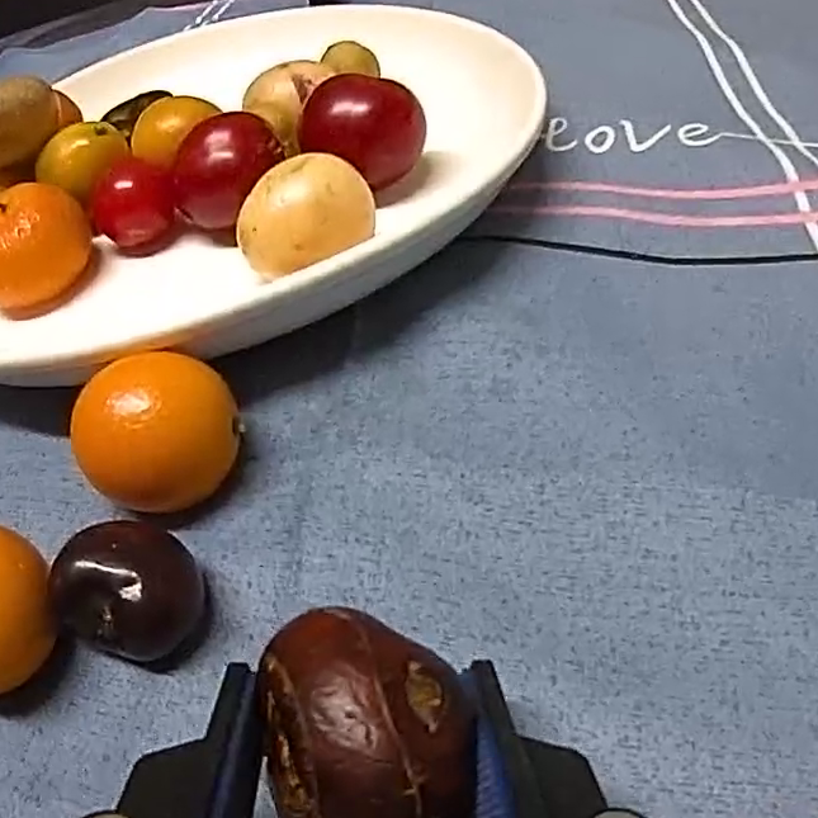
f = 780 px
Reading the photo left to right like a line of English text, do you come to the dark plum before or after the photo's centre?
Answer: before
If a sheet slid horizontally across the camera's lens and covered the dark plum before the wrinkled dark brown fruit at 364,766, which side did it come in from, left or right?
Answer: left
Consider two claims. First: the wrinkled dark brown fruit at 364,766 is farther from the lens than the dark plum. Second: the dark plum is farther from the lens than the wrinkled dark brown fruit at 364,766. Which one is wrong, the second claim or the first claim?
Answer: the first claim
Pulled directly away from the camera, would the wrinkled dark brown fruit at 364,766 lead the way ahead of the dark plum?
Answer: no
